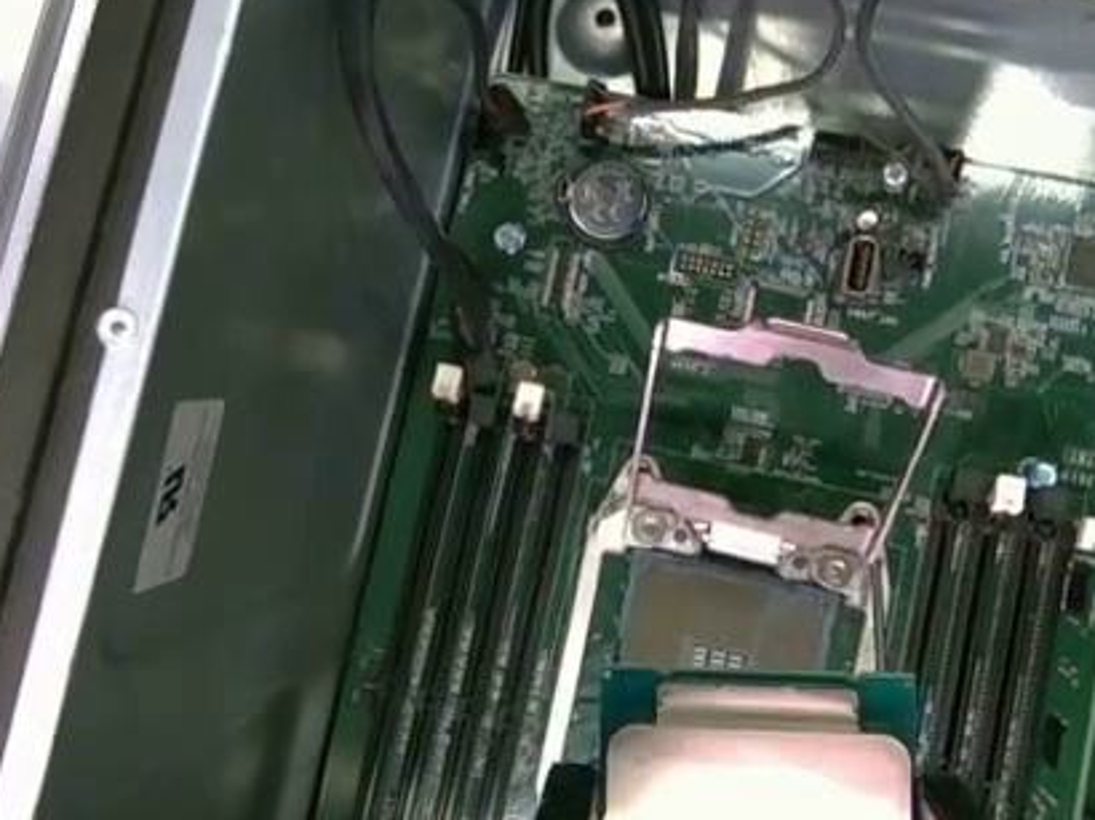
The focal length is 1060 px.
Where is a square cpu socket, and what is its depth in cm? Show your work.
Location: (695, 612)
Opposite edges: (620, 611), (837, 611)
Apparent size = 837 - 620 = 217 px
Physical size ≈ 5.3 cm
Depth = focal length × physical size / apparent size = 1060 × 5.3 / 217 = 25.9 cm
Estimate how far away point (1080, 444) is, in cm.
26.5
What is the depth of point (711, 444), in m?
0.27
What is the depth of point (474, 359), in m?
0.26
